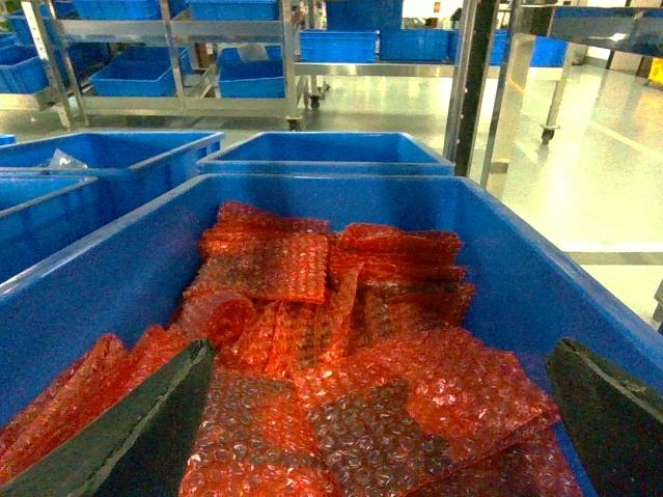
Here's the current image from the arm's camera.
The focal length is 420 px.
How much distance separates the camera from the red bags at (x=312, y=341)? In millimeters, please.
337
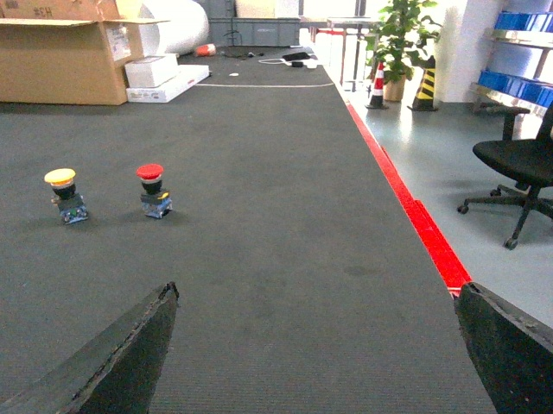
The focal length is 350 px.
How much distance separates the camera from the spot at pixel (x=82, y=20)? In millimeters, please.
1040
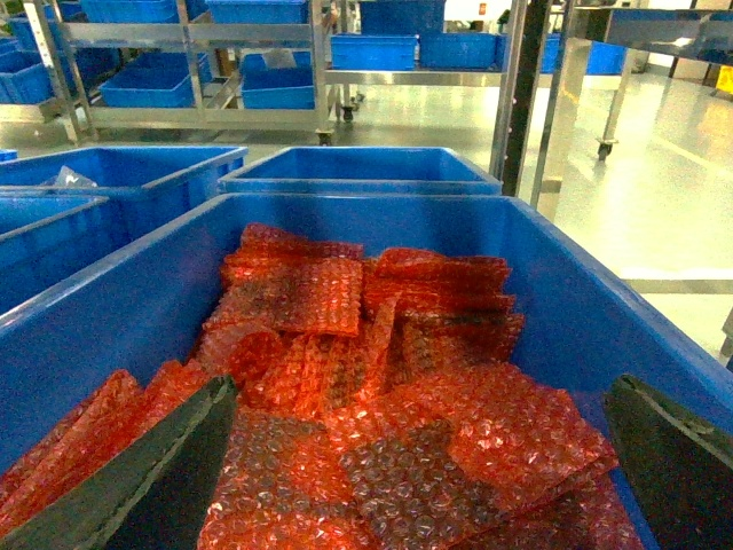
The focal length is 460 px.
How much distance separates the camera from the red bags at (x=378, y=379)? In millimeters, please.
316
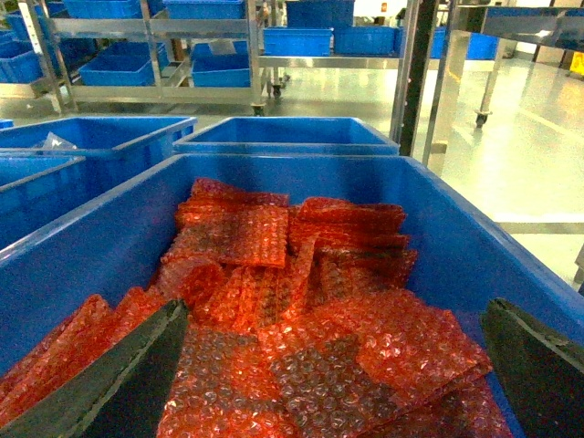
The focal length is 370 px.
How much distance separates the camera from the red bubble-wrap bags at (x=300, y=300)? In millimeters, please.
321
